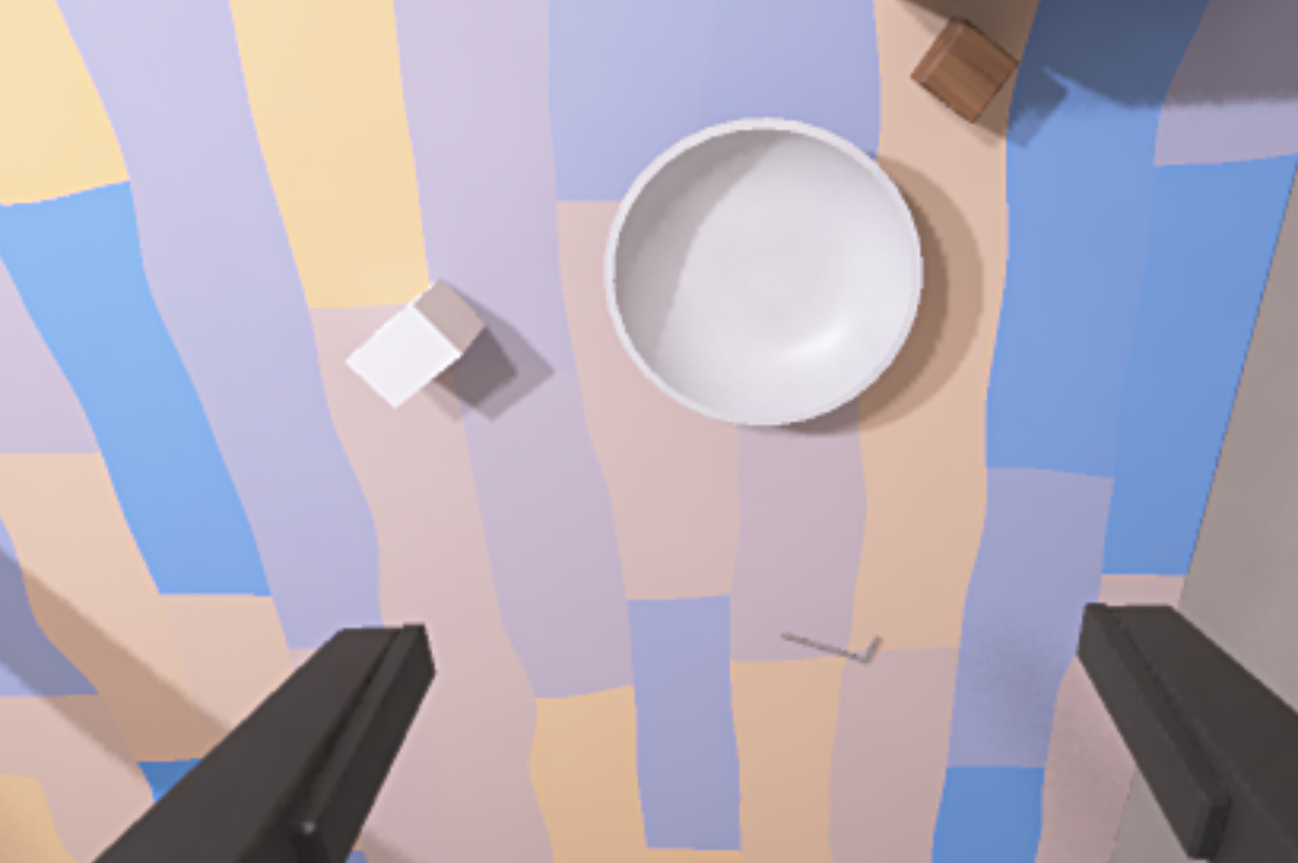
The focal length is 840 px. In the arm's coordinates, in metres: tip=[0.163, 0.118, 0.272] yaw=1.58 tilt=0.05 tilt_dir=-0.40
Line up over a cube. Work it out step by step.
Cube: pixel (963, 68)
Going straight down, the gripper lands at: (756, 201)
Error right in the image ≈ 0.063 m
Error up in the image ≈ 0.042 m
Image right, in the arm's axes = (cos(yaw), sin(yaw)) = (cos(1.58), sin(1.58)) = (-0.009, 1.000)
Image up, in the arm's axes = (-sin(yaw), cos(yaw)) = (-1.000, -0.009)
Move = error right × image right + error up × image up = 0.063 × (-0.009, 1.000) + 0.042 × (-1.000, -0.009) = (-0.043, 0.063) m
New position = tip + move = (0.163, 0.118) + (-0.043, 0.063) = (0.120, 0.181) m
Distance to move = √((-0.043)² + 0.063²) = 0.076 m
Already lined up (within 0.02 m)? 0.076 ≥ 0.02, so no
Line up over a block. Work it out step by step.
Block: pixel (417, 344)
Going straight down, the gripper lands at: (756, 201)
Error right in the image ≈ -0.116 m
Error up in the image ≈ -0.041 m
Image right, in the arm's axes = (cos(yaw), sin(yaw)) = (cos(1.58), sin(1.58)) = (-0.009, 1.000)
Image up, in the arm's axes = (-sin(yaw), cos(yaw)) = (-1.000, -0.009)
Move = error right × image right + error up × image up = -0.116 × (-0.009, 1.000) + (-0.041) × (-1.000, -0.009) = (0.042, -0.116) m
New position = tip + move = (0.163, 0.118) + (0.042, -0.116) = (0.205, 0.002) m
Distance to move = √(0.042² + (-0.116)²) = 0.123 m
Already lined up (within 0.02 m)? 0.123 ≥ 0.02, so no
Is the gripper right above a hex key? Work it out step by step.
Hex key: pixel (833, 648)
Going straight down, the gripper lands at: (756, 201)
Error right in the image ≈ 0.032 m
Error up in the image ≈ -0.205 m
Image right, in the arm's axes = (cos(yaw), sin(yaw)) = (cos(1.58), sin(1.58)) = (-0.009, 1.000)
Image up, in the arm's axes = (-sin(yaw), cos(yaw)) = (-1.000, -0.009)
Move = error right × image right + error up × image up = 0.032 × (-0.009, 1.000) + (-0.205) × (-1.000, -0.009) = (0.205, 0.034) m
New position = tip + move = (0.163, 0.118) + (0.205, 0.034) = (0.368, 0.152) m
Distance to move = √(0.205² + 0.034²) = 0.208 m
Lined up (within 0.02 m)? 0.208 ≥ 0.02, so no
